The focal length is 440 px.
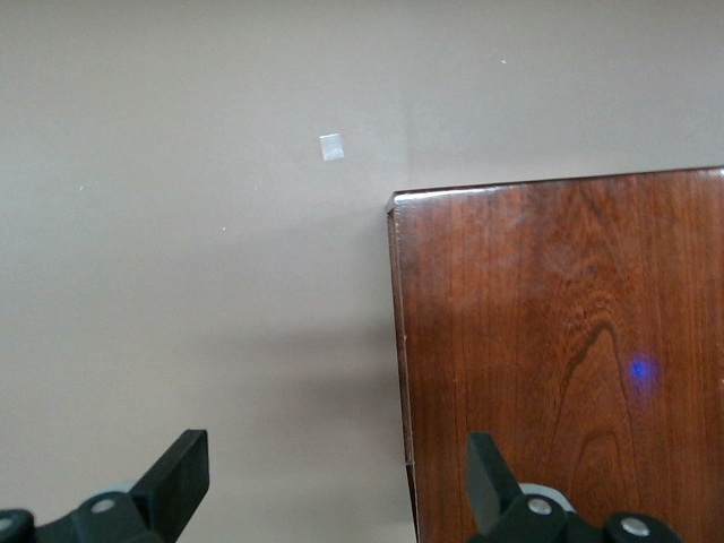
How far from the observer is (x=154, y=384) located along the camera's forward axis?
0.565 meters

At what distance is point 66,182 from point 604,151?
0.663m

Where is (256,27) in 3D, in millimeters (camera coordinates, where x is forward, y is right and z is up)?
(517, -130, 296)

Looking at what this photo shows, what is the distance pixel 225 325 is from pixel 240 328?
19 mm

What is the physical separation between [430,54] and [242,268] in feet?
1.130

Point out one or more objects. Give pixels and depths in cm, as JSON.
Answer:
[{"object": "desk", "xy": [543, 328], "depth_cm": 34.1}]

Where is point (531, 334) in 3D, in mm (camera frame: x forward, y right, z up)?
(342, 129, -45)

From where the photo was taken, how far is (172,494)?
0.125m

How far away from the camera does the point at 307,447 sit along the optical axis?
0.572 m

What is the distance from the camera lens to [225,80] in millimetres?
524

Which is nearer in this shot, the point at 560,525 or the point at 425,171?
the point at 560,525

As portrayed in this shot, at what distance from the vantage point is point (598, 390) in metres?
0.347

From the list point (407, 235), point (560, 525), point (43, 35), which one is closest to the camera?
point (560, 525)

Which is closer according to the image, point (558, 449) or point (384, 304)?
point (558, 449)

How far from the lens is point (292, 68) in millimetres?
521

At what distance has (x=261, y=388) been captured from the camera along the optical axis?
1.852 feet

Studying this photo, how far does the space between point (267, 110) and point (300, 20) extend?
0.364ft

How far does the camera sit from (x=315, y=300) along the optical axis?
55.2 cm
